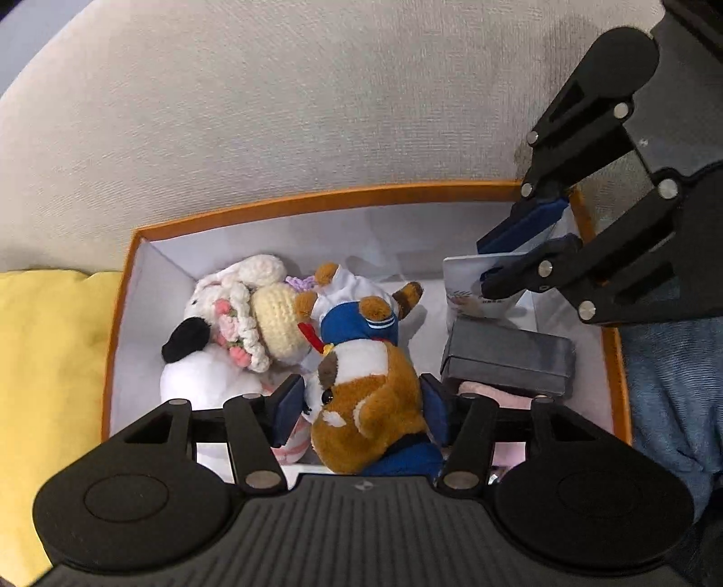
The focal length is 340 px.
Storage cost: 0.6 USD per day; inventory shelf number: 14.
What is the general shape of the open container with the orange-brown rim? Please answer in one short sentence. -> The container is rectangular.
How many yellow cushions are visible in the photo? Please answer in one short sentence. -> There is one yellow cushion visible.
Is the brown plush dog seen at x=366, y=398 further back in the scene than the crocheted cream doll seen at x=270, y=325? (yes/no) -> No.
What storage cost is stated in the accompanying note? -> 0.6 USD per day
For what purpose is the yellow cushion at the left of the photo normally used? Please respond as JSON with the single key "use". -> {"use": "providing comfort or support when sitting or reclining"}
